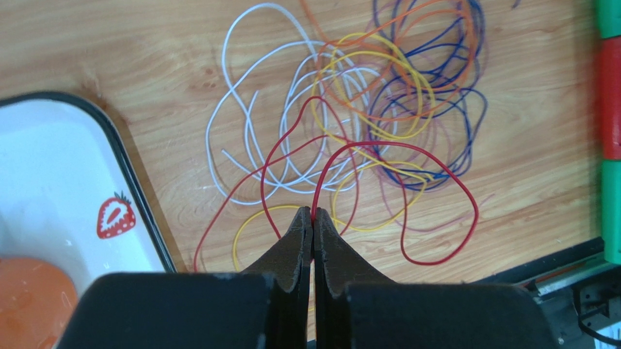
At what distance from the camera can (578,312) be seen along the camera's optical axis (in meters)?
0.387

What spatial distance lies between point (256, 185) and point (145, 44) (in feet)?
0.476

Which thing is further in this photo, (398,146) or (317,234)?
(398,146)

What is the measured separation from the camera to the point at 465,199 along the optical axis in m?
0.333

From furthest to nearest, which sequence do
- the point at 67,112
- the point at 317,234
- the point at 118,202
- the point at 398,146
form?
the point at 398,146
the point at 118,202
the point at 67,112
the point at 317,234

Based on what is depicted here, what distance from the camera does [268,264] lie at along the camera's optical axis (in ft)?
0.270

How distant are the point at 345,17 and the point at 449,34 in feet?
0.337

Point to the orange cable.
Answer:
(470, 43)

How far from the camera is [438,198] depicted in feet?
1.071

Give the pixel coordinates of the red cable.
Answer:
(440, 261)

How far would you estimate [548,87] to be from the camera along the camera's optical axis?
0.328 meters

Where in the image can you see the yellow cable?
(400,62)

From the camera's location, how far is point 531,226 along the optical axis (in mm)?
357

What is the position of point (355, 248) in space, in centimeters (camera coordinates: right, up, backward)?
(4.1, -7.2, -31.9)

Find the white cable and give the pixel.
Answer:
(209, 125)

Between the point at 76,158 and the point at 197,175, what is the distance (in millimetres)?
93

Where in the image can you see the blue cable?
[456, 168]

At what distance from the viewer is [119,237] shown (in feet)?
0.880

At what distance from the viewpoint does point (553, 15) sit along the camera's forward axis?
0.313m

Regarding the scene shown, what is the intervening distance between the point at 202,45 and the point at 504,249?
0.375 metres

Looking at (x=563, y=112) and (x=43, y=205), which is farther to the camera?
(x=563, y=112)

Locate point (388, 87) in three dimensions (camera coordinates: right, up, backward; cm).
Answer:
(6.9, 8.4, -29.2)
